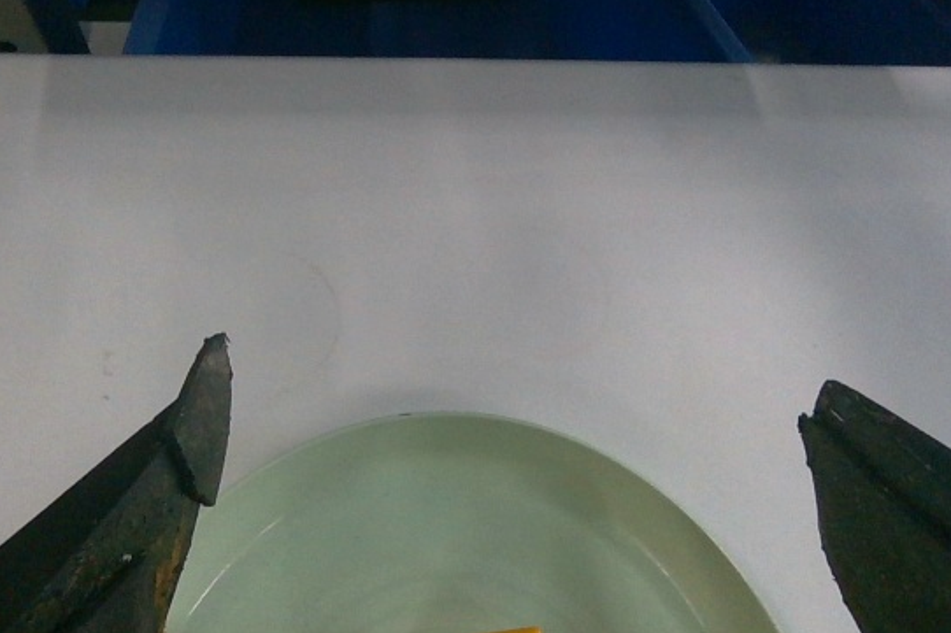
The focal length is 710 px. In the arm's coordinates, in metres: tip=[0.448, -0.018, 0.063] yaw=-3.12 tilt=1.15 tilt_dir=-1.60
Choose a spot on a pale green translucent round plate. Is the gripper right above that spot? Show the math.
Pale green translucent round plate: at (400, 532)
Where the gripper would land: (447, 580)
Offset right in the image ≈ -0.014 m
Offset up in the image ≈ 0.012 m
Image right, in the arm's axes = (cos(yaw), sin(yaw)) = (cos(-3.12), sin(-3.12)) = (-1.000, -0.022)
Image up, in the arm's axes = (-sin(yaw), cos(yaw)) = (0.022, -1.000)
Move = offset right * image right + offset up * image up = -0.014 * (-1.000, -0.022) + 0.012 * (0.022, -1.000) = (0.014, -0.012) m
New position = tip + move = (0.448, -0.018) + (0.014, -0.012) = (0.462, -0.030) m
Distance to move = sqrt(0.014^2 + (-0.012)^2) = 0.018 m
Lined up (within 0.02 m)? 0.018 < 0.02, so yes
